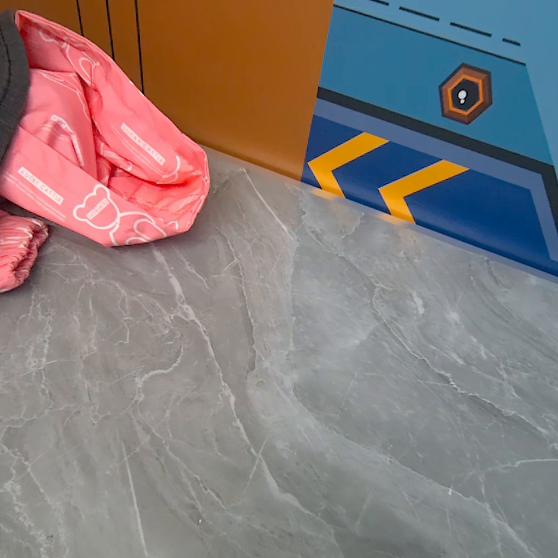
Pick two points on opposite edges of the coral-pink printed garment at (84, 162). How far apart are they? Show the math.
Physical size ≈ 12.8 cm
Edges: (56, 222), (126, 75)
Size in the image = √((126 - 56)² + (222 - 75)²) = 163 px
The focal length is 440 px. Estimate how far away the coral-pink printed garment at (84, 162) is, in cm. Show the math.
Distance from the camera = focal length · physical size / size in the image = 440 · 12.8 / 163 = 34.6 cm
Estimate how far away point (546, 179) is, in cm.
42.2
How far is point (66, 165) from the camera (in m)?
0.339
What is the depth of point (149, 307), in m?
0.340
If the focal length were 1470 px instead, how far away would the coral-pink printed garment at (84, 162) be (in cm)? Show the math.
Distance from the camera = focal length · physical size / size in the image = 1470 · 12.8 / 163 = 115.4 cm
